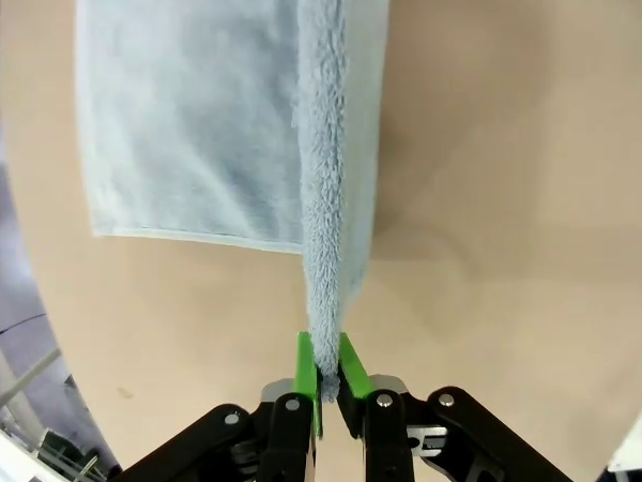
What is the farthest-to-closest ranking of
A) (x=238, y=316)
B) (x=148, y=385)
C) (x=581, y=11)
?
(x=148, y=385), (x=238, y=316), (x=581, y=11)

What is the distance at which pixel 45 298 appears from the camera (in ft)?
1.154

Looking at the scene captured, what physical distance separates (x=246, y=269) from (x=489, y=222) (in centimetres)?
15.7

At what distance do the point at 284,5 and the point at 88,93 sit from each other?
16.2cm

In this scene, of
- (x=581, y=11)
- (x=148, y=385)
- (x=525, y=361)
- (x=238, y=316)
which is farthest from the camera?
(x=148, y=385)

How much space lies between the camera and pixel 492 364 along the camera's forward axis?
0.236m

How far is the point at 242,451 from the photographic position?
9.3 centimetres

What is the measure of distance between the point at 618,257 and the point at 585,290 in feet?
0.098

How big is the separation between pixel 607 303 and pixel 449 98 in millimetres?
161

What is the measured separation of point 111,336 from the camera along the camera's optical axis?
335 millimetres

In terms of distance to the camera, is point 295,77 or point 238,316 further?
point 238,316

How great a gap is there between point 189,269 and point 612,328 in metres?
0.299

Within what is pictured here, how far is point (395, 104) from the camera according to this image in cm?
19.3

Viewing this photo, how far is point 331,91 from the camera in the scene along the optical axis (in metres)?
0.114

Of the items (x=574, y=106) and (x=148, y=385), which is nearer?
(x=574, y=106)

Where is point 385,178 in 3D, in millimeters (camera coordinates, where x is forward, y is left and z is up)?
(210, -35, 34)

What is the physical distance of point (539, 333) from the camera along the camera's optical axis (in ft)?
0.715

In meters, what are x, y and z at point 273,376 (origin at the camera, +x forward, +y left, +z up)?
(0.291, 0.038, -0.106)

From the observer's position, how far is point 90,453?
7.856ft

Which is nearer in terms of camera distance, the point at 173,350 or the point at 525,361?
the point at 525,361

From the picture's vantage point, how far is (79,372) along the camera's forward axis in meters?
0.389

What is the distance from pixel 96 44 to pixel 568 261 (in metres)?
0.345

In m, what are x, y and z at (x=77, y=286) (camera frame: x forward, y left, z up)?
(0.323, 0.235, -0.042)
